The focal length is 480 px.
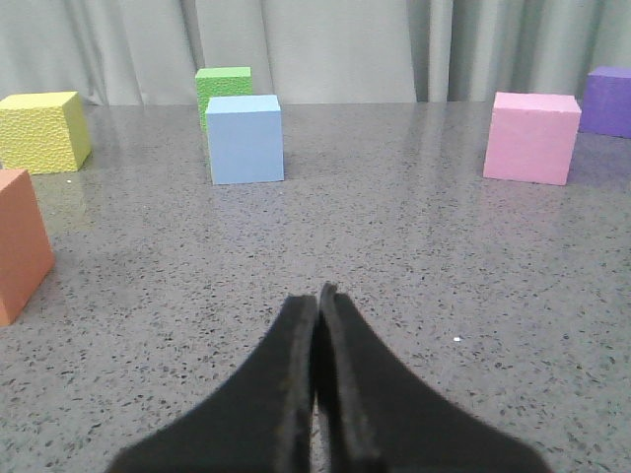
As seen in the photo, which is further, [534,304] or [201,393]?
[534,304]

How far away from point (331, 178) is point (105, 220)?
0.182m

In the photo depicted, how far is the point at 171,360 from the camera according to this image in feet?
0.718

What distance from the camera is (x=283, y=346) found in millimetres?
90

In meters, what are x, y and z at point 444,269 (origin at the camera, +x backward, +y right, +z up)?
(-0.281, 0.074, -0.032)

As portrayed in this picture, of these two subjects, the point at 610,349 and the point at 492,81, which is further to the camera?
the point at 492,81

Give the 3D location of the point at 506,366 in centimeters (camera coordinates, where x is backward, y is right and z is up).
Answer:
(-21.1, 8.2, -6.6)

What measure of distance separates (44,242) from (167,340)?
0.370 feet

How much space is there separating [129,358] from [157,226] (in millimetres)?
135

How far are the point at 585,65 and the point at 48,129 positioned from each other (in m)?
0.673

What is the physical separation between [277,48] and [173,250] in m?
0.430

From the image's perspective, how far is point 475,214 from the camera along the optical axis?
1.138 feet

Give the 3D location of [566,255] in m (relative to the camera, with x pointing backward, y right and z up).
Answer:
(-0.293, 0.150, -0.025)

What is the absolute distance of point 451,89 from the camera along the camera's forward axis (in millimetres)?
696

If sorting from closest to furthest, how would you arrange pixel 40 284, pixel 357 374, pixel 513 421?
pixel 357 374
pixel 513 421
pixel 40 284

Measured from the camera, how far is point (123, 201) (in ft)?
1.248

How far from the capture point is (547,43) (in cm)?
64.4

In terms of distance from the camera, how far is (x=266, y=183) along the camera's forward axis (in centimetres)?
40.7

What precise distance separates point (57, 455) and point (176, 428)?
14.8 centimetres

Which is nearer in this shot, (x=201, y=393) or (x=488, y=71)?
(x=201, y=393)

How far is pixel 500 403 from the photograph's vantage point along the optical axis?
0.193 metres

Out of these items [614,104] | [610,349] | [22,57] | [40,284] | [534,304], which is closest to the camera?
[610,349]

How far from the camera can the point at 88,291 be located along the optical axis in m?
0.269
